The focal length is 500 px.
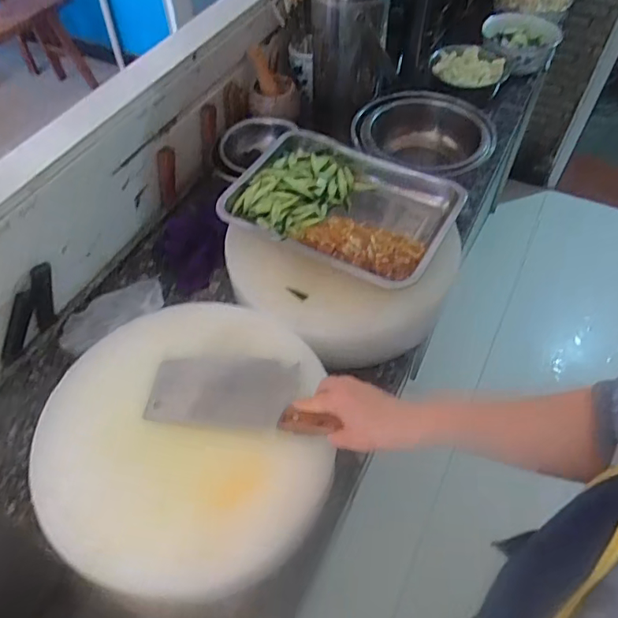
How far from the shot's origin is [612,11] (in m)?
1.778

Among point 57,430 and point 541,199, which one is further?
point 541,199

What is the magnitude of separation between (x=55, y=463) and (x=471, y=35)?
1.649 meters

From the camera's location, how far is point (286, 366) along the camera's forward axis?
66.4 cm

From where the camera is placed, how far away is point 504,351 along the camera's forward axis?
7.178ft

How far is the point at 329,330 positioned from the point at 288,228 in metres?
0.185

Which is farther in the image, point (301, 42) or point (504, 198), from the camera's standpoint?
point (504, 198)

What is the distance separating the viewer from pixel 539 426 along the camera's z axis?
1.571 feet

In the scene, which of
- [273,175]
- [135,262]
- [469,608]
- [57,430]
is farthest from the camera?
[469,608]

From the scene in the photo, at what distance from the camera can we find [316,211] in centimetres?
81.6

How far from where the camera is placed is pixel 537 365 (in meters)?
2.195

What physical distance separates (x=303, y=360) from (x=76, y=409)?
0.953ft

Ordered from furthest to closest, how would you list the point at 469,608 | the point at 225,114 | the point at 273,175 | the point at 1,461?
the point at 469,608 → the point at 225,114 → the point at 273,175 → the point at 1,461

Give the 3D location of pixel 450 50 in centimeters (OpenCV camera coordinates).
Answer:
(35.2, -64.2, 124.6)

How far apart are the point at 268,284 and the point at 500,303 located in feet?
5.539

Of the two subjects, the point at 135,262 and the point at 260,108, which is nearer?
the point at 135,262

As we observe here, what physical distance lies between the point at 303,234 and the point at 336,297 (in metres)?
0.123

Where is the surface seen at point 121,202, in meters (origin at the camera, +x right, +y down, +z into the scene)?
(-0.335, -0.190, 0.898)

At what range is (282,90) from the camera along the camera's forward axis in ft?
3.527

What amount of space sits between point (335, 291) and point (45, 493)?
1.446 feet

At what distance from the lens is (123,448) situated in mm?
627

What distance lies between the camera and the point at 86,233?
2.777ft

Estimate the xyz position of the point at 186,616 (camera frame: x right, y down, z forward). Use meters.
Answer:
(-0.142, 0.355, 0.579)
